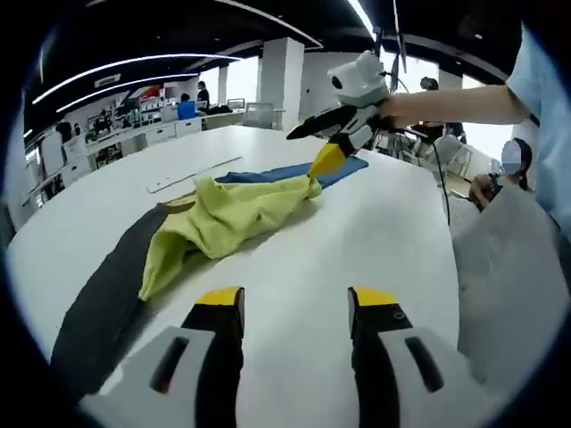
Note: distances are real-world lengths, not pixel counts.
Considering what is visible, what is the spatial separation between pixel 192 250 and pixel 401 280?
26.3cm

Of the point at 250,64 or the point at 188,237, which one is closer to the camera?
the point at 188,237

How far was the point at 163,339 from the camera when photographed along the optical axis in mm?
49

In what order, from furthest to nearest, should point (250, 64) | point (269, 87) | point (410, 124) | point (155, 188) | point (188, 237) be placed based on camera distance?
point (250, 64) > point (269, 87) > point (155, 188) > point (410, 124) > point (188, 237)

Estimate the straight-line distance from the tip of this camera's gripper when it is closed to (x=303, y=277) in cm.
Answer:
7.7

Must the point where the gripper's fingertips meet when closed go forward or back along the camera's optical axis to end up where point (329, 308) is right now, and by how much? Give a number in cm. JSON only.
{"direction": "forward", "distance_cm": 4.0}

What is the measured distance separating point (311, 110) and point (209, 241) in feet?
16.988

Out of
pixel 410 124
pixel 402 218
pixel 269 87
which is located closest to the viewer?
pixel 410 124

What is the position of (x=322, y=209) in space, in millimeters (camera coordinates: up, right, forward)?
(1, 48, 318)

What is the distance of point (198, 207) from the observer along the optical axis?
0.245 meters

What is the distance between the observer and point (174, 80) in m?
4.677

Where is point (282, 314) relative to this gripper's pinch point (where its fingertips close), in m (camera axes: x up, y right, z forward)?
(-0.048, -0.009, 0.033)

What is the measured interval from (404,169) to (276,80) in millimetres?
4191

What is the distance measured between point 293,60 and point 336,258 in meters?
4.733

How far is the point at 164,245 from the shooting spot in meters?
0.170

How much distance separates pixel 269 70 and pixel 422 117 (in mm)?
4608

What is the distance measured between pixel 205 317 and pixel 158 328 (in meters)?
0.120

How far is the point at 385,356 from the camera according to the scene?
4.8 cm

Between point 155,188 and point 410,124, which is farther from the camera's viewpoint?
point 155,188

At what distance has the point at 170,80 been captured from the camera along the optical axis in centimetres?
454.7

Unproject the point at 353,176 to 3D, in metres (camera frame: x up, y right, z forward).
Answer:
(0.083, 0.150, 0.455)

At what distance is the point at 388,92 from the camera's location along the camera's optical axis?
0.688 feet

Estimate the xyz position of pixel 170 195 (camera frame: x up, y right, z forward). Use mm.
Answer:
(29, -255, 329)

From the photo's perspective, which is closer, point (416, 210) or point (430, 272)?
point (430, 272)

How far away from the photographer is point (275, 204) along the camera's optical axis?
0.266m

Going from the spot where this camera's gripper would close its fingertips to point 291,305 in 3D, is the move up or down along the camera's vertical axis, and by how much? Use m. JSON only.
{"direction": "down", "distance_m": 0.043}

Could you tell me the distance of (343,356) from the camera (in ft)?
0.398
